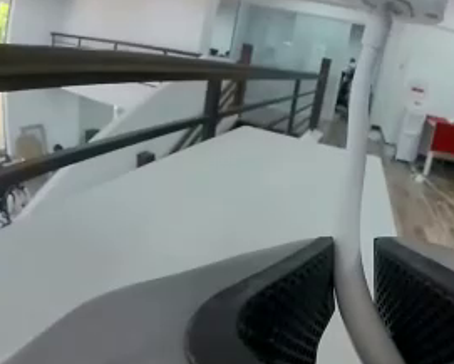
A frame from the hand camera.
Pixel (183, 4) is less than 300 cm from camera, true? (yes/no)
No.
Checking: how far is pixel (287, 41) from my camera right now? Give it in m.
That's 5.370 m.
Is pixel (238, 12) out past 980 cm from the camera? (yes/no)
No.
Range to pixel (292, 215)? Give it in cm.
Pixel (292, 215) sits about 55.0 cm away.
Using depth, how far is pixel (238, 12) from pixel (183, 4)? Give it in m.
It's about 1.431 m.
